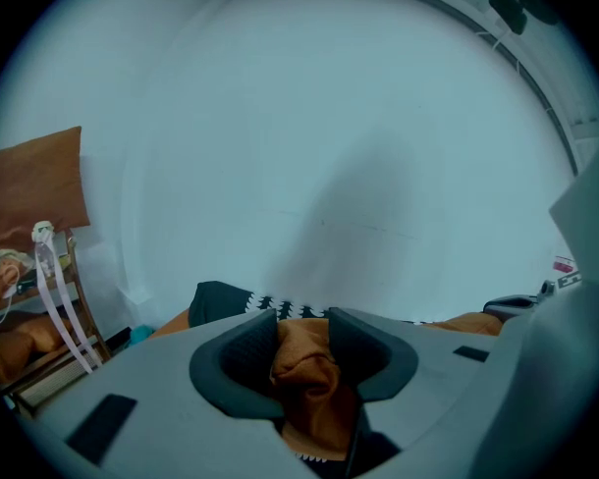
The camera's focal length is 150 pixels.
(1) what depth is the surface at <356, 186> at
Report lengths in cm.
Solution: 40.3 centimetres
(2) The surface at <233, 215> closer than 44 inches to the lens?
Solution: yes
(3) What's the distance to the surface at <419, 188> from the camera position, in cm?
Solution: 37.7 centimetres
